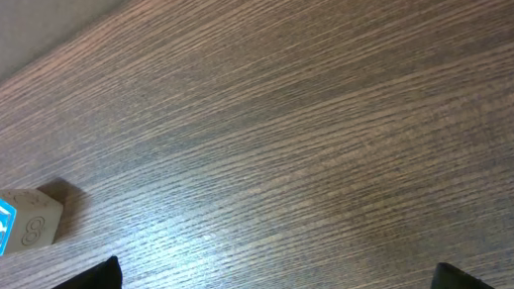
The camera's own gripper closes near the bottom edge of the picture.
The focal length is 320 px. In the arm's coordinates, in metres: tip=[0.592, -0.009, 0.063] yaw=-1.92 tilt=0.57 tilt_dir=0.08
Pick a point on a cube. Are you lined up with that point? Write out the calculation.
Cube: at (18, 216)
Spot straight below the gripper: (312, 241)
Offset right in the picture ≈ -0.160 m
Offset up in the picture ≈ 0.011 m
Picture right, in the arm's axes = (cos(yaw), sin(yaw)) = (cos(-1.92), sin(-1.92)) = (-0.342, -0.940)
Picture up, in the arm's axes = (-sin(yaw), cos(yaw)) = (0.940, -0.342)
Move = offset right × picture right + offset up × picture up = -0.160 × (-0.342, -0.940) + 0.011 × (0.940, -0.342) = (0.065, 0.147) m
Target = tip + move = (0.592, -0.009) + (0.065, 0.147) = (0.657, 0.138) m
Length of the move = √(0.065² + 0.147²) = 0.161 m
Lined up (within 0.02 m)? 0.161 ≥ 0.02, so no
